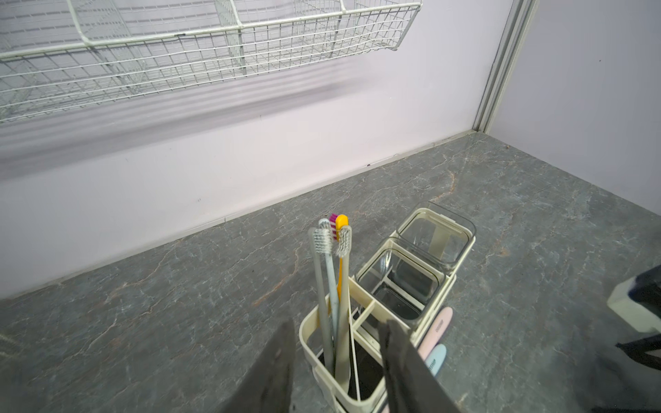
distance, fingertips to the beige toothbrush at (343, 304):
12.8 cm
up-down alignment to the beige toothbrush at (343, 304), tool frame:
down by 8.9 cm
